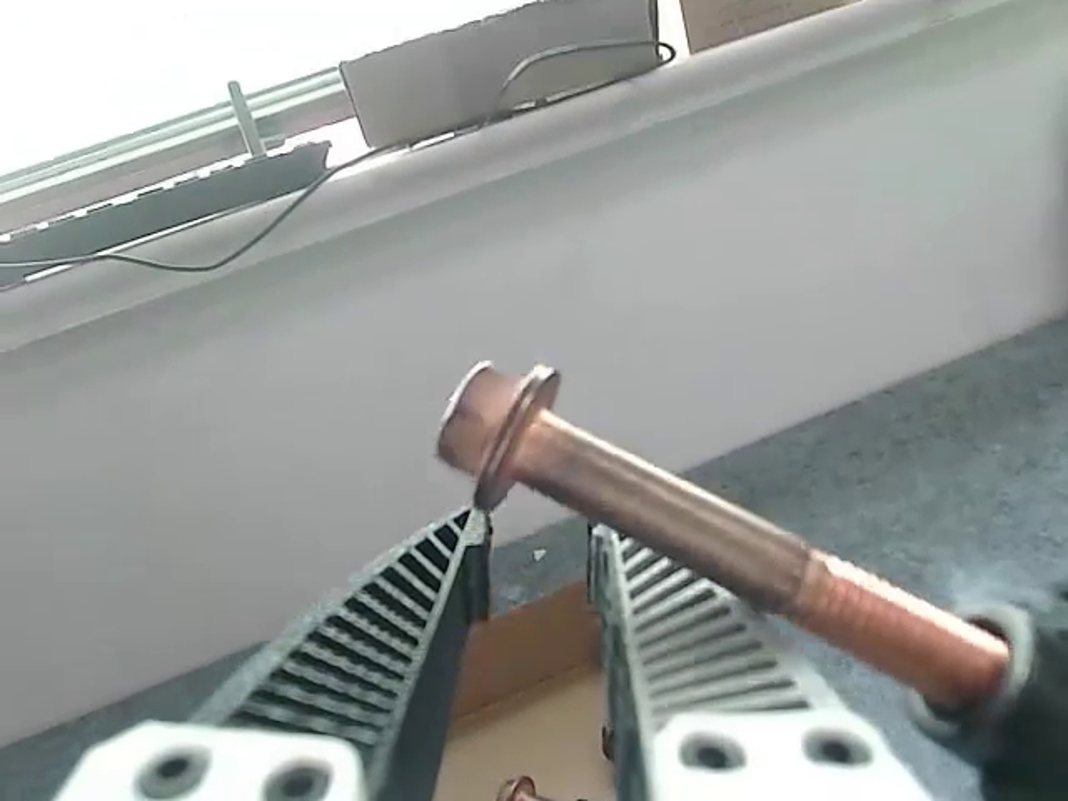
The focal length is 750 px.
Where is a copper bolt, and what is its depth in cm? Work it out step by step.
Location: (503, 433)
Edge pixels: (448, 409), (1007, 652)
Size in pixels = √((1007 - 448)² + (652 - 409)²) = 610 px
Real size ≈ 7.1 cm
Distance from the camera = focal length × real size / size in pixels = 750 × 7.1 / 610 = 8.7 cm
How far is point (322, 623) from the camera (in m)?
0.091
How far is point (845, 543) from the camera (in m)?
0.426
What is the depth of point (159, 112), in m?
0.788
